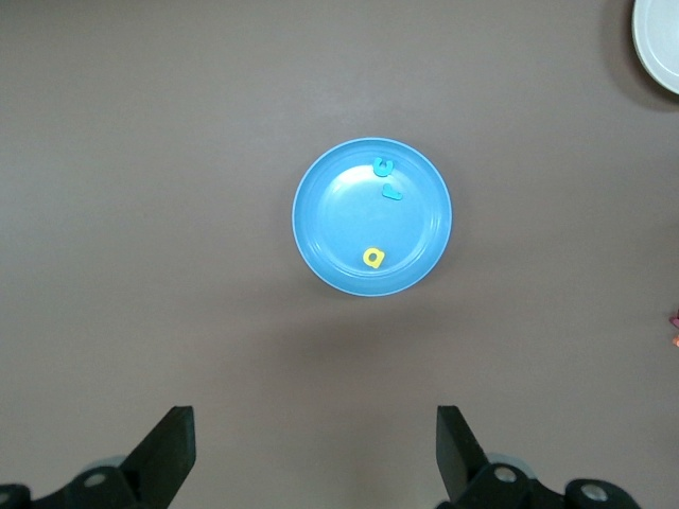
Measured from the camera, point (608, 315) is 551 millimeters away.
The distance between the lens and point (136, 108) is 514 millimeters.
The depth at point (30, 49) is 503 millimeters.
